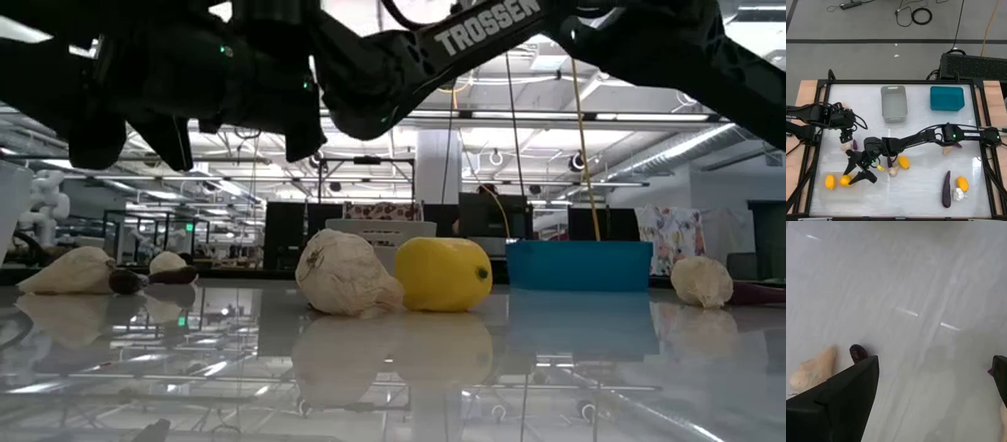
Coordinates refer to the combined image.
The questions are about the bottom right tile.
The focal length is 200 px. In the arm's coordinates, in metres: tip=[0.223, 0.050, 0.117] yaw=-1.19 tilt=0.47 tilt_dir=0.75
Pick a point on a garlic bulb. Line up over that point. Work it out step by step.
Garlic bulb: pixel (812, 368)
Spot straight below the gripper: (946, 359)
Gap right in the image: about -0.158 m
Gap up in the image: about -0.011 m
Image right, in the arm's axes = (cos(yaw), sin(yaw)) = (cos(-1.19), sin(-1.19)) = (0.372, -0.928)
Image up, in the arm's axes = (-sin(yaw), cos(yaw)) = (0.928, 0.372)
Move = gap right * image right + gap up * image up = -0.158 * (0.372, -0.928) + (-0.011) * (0.928, 0.372) = (-0.069, 0.143) m
Target = tip + move = (0.223, 0.050) + (-0.069, 0.143) = (0.154, 0.193) m
Distance to move = sqrt((-0.069)^2 + 0.143^2) = 0.159 m
Lined up before the move (within 0.02 m)? 0.159 >= 0.02, so no
